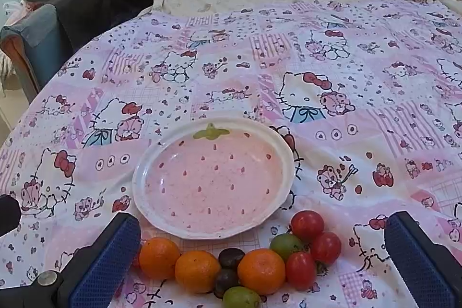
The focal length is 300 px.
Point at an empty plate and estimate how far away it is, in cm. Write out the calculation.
Pixel: (160, 157)
Endpoints: (138, 208), (289, 148)
Size in pixels = sqrt((289 - 138)^2 + (208 - 148)^2) = 162 px
Physical size ≈ 19.8 cm
Depth = focal length * physical size / size in pixels = 300 * 19.8 / 162 = 36.7 cm
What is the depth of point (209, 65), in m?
0.59
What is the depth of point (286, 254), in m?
0.26
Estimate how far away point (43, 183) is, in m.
0.35
